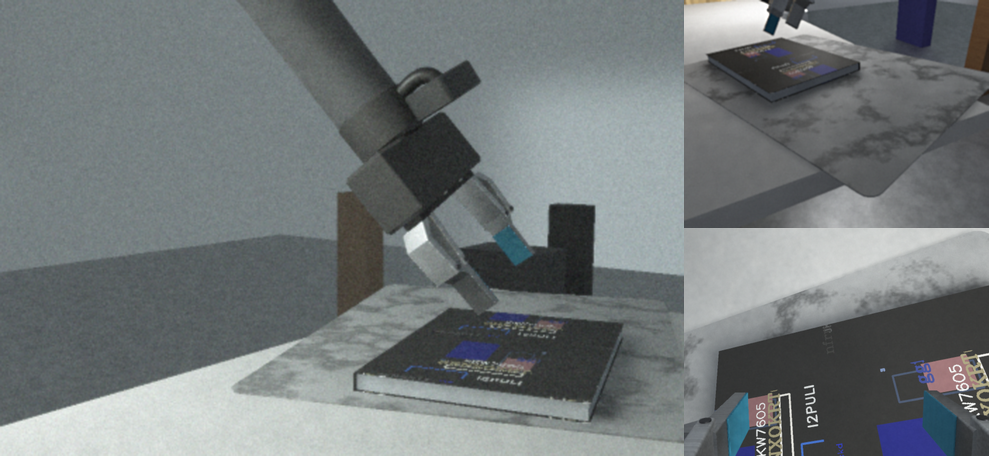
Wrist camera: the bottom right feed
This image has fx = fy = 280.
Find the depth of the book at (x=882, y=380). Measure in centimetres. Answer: 20.7 centimetres from the camera.
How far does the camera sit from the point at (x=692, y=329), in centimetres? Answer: 29.3 centimetres from the camera.
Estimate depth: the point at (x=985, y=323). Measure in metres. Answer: Roughly 0.211 metres from the viewpoint.
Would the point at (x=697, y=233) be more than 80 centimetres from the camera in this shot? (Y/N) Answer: N.
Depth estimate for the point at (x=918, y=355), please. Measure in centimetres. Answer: It's about 21.0 centimetres away.
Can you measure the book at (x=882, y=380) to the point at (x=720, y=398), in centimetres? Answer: 13.2 centimetres or so.
